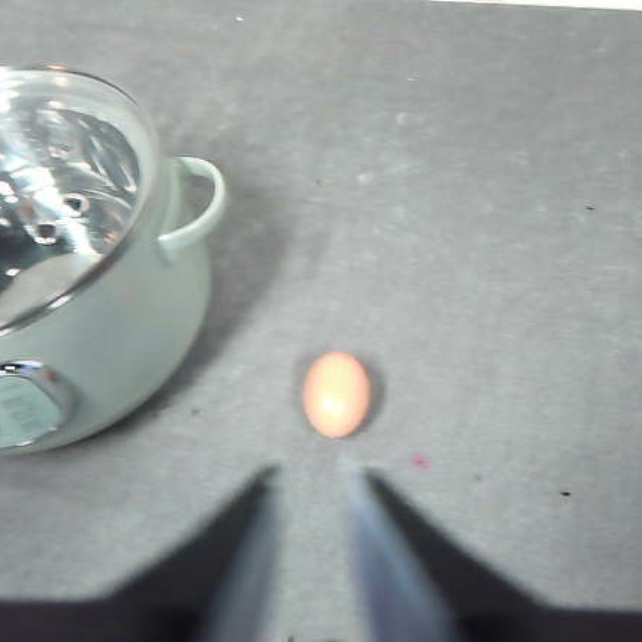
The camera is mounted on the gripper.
Which side should I shove the pot @ [96, 336] from, left or right, so it slides out of the frame across the more distant side edge?
Left.
Which side should I shove the pot @ [96, 336] from, right or left, so it slides out of the frame across the closer side edge?
Right.
